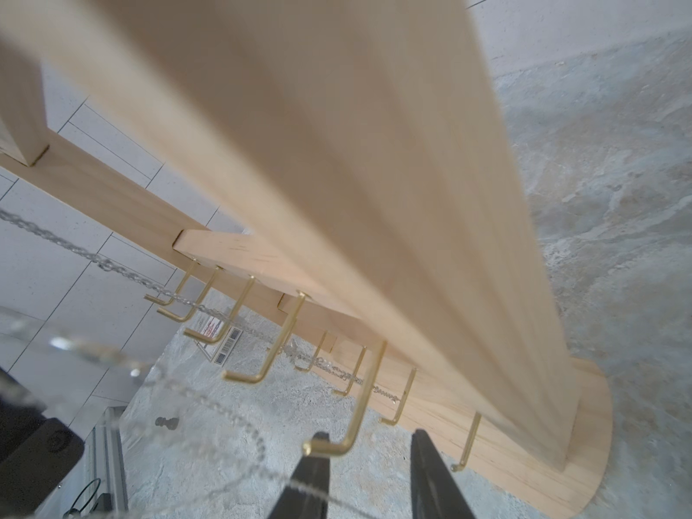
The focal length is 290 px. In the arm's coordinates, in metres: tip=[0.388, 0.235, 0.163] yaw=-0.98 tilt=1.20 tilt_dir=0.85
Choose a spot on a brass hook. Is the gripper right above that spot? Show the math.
Brass hook: at (316, 447)
Spot straight below the gripper: (489, 482)
Error right in the image ~ -0.007 m
Error up in the image ~ -0.004 m
Image right, in the arm's axes = (cos(yaw), sin(yaw)) = (cos(-0.98), sin(-0.98)) = (0.557, -0.830)
Image up, in the arm's axes = (-sin(yaw), cos(yaw)) = (0.830, 0.557)
Move = error right * image right + error up * image up = -0.007 * (0.557, -0.830) + (-0.004) * (0.830, 0.557) = (-0.007, 0.004) m
Goal = tip + move = (0.388, 0.235) + (-0.007, 0.004) = (0.381, 0.239) m
Length of the move = sqrt((-0.007)**2 + 0.004**2) = 0.008 m
Lined up (within 0.02 m)? 0.008 < 0.02, so yes
